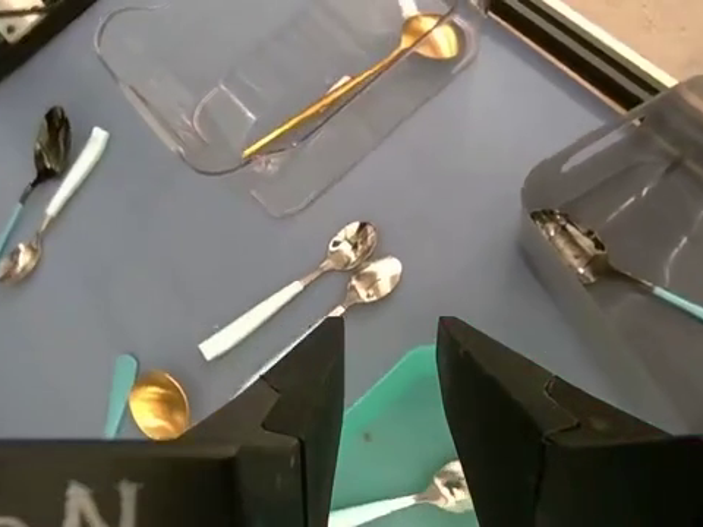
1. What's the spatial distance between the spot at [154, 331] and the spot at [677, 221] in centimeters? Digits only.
38.7
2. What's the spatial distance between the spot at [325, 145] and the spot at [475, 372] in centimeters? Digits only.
32.8
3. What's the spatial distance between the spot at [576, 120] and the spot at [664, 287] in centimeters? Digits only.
13.5
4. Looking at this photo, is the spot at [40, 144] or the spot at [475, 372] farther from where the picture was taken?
spot at [40, 144]
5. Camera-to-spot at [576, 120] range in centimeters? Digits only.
35.2
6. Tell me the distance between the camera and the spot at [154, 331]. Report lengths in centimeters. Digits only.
37.3
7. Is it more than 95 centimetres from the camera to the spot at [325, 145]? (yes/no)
No
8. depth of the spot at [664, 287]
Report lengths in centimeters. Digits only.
30.9
